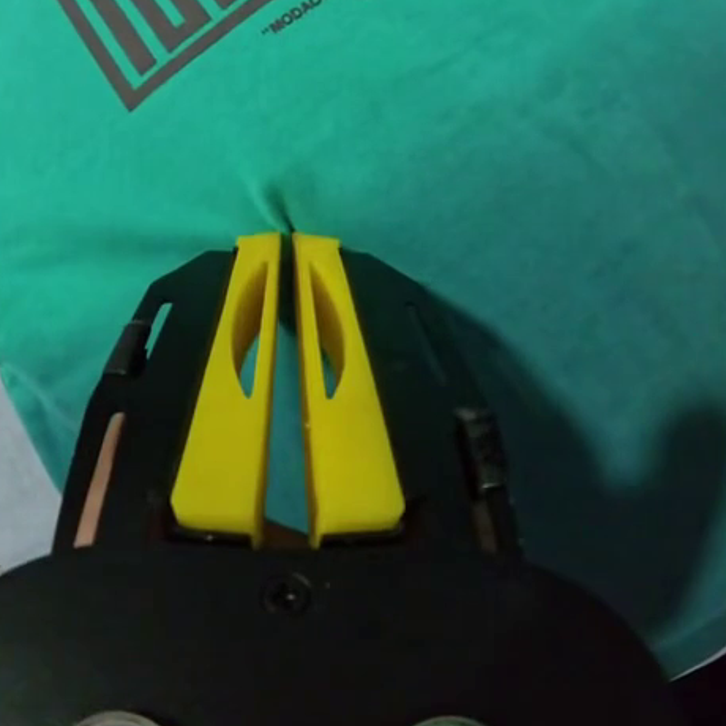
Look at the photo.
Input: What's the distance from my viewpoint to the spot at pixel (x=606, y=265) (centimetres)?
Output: About 16.7 cm
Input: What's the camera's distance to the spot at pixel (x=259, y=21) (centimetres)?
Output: About 14.4 cm
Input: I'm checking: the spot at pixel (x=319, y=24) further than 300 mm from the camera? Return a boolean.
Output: False
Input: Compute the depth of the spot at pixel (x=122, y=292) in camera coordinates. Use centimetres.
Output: About 18.2 cm
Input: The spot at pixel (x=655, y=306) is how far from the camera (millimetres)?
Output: About 170 mm
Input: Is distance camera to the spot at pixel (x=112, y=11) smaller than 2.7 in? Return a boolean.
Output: False
